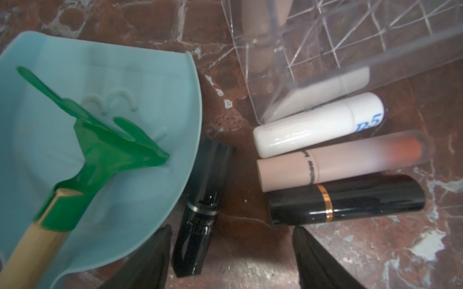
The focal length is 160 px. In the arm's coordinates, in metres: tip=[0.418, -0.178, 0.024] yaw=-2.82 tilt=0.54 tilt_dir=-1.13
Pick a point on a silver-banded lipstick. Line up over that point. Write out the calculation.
Silver-banded lipstick: pixel (200, 205)
Where the gripper would land: (231, 226)
Gap right in the image ≈ -0.016 m
Gap up in the image ≈ 0.018 m
Image right, in the arm's axes = (cos(yaw), sin(yaw)) = (cos(-2.82), sin(-2.82)) = (-0.949, -0.316)
Image up, in the arm's axes = (-sin(yaw), cos(yaw)) = (0.316, -0.949)
Move = gap right * image right + gap up * image up = -0.016 * (-0.949, -0.316) + 0.018 * (0.316, -0.949) = (0.021, -0.012) m
Goal = tip + move = (0.418, -0.178) + (0.021, -0.012) = (0.439, -0.190) m
Length of the move = sqrt(0.021^2 + (-0.012)^2) = 0.024 m
Lined up before the move (within 0.02 m)? 0.024 >= 0.02, so no
